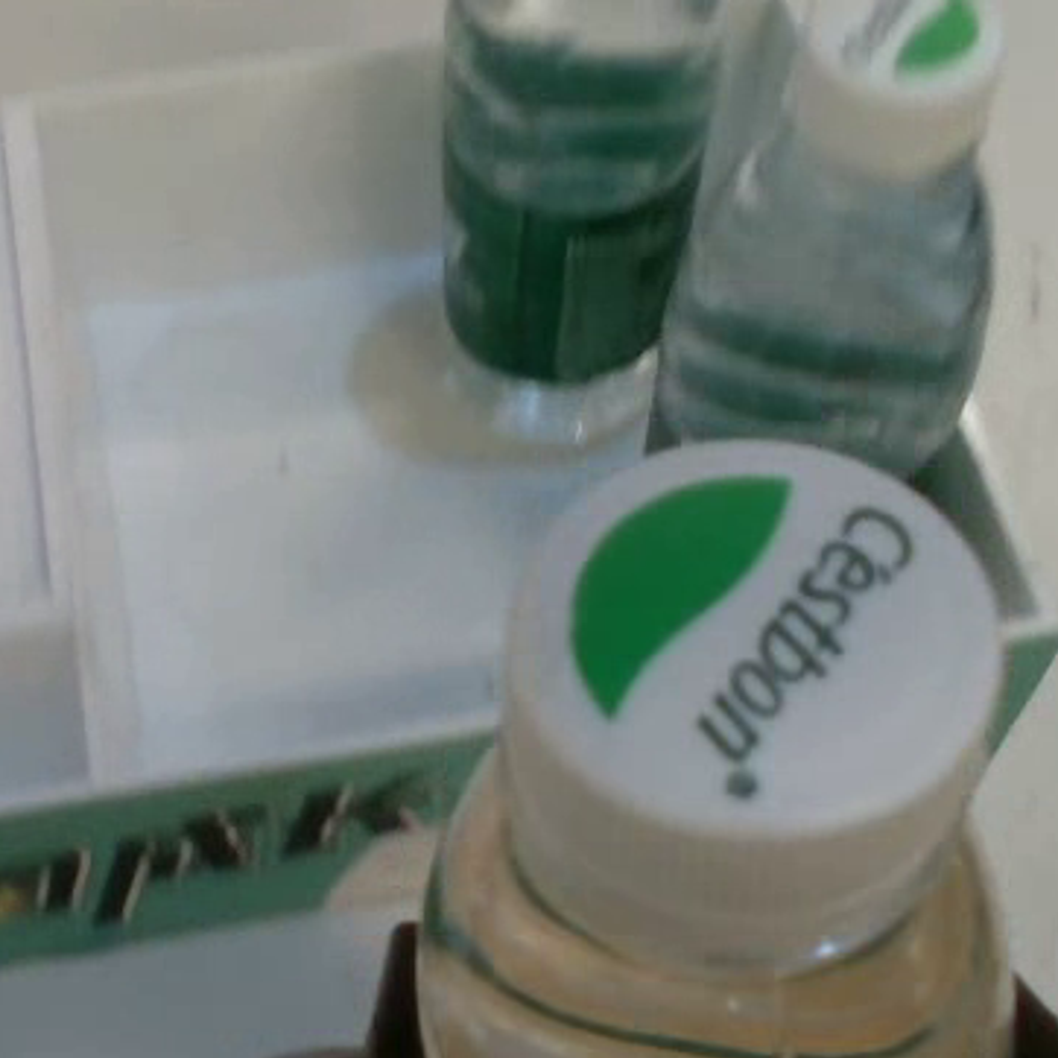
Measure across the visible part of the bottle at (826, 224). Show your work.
Actual size ≈ 5.1 cm
Edge pixels: (705, 210), (990, 244)
Apparent size = √((990 − 705)² + (244 − 210)²) = 287 px
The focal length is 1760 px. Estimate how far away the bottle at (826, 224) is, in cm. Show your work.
Distance from the camera = focal length × actual size ÷ apparent size = 1760 × 5.1 ÷ 287 = 31.3 cm
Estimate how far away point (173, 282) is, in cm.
50.2
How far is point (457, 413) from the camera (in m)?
0.483
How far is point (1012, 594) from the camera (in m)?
0.365
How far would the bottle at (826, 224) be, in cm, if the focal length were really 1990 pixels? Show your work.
Distance from the camera = focal length × actual size ÷ apparent size = 1990 × 5.1 ÷ 287 = 35.4 cm
